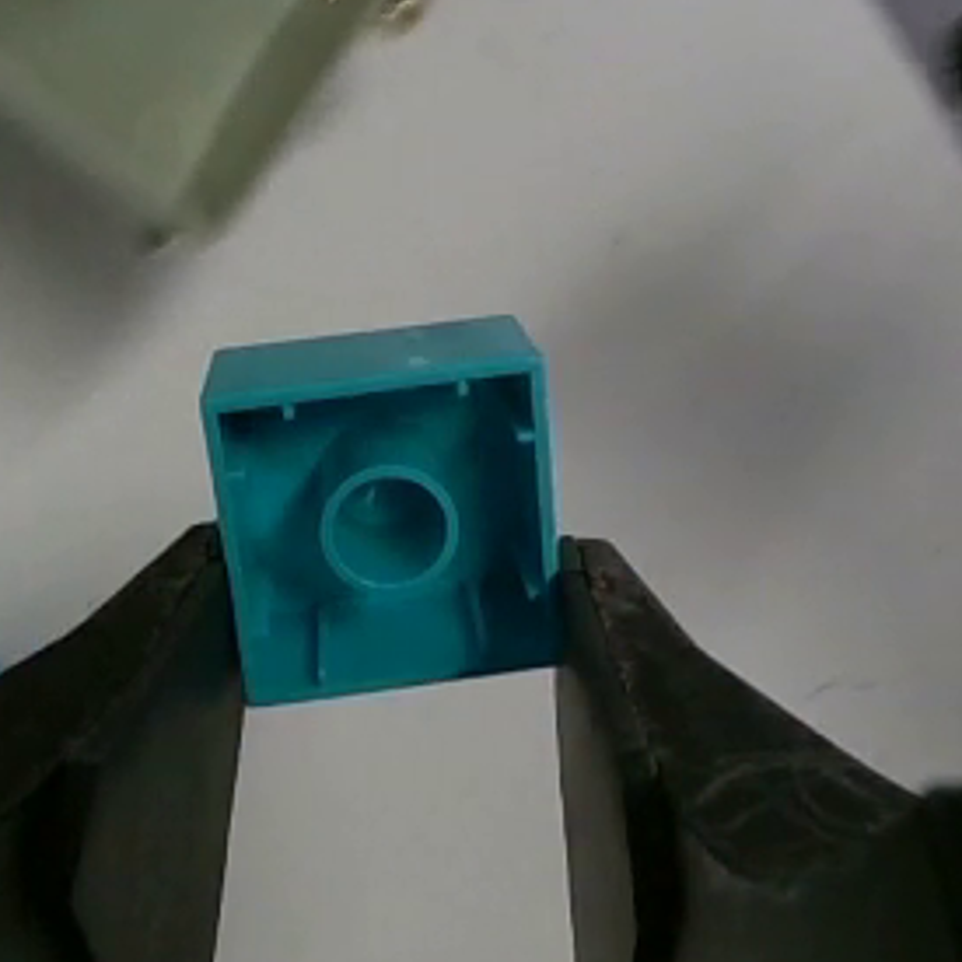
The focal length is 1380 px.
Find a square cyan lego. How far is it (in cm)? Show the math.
Pixel: (383, 460)
Edges: (366, 332), (410, 683)
Size in the image = sqrt((410 - 366)^2 + (683 - 332)^2) = 354 px
Physical size: about 3.6 cm
Distance from the camera = focal length * physical size / size in the image = 1380 * 3.6 / 354 = 14.0 cm
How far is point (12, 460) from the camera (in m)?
0.311
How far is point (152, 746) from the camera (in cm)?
9.8
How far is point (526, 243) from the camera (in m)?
0.413
